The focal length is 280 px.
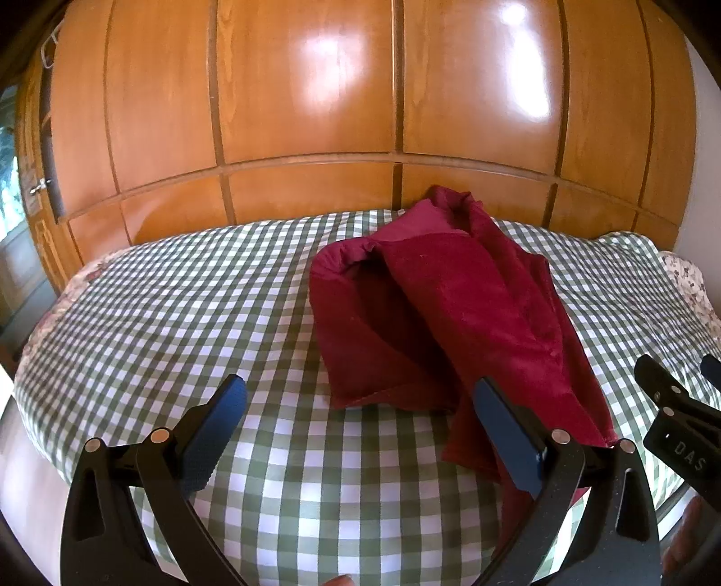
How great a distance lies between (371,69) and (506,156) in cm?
35.2

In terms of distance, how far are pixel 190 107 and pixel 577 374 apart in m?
0.856

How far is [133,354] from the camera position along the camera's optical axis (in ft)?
0.814

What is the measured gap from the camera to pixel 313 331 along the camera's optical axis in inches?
11.60

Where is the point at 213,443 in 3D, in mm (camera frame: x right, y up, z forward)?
(-48, -45, 74)

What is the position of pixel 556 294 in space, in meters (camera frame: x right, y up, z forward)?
(0.259, 0.013, 0.308)

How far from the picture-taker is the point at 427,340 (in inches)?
10.23

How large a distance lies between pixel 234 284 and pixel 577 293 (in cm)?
52.0

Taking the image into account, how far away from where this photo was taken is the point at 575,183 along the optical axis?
0.521 m

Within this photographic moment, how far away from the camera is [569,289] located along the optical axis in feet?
1.165

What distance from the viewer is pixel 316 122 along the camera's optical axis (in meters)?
0.495

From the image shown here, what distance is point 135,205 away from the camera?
0.583 meters

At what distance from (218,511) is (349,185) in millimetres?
608

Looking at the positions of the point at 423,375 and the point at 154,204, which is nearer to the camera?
the point at 423,375

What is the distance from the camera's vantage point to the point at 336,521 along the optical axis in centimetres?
14.4

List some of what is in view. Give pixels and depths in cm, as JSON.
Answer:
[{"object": "green-and-white checked bed cover", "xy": [180, 316], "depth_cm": 31.0}, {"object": "dark red garment", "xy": [450, 311], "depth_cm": 22.2}, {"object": "glossy wooden panelled wall", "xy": [316, 113], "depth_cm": 48.2}]

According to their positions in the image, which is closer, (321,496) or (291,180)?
(321,496)

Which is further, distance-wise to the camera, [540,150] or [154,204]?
[154,204]
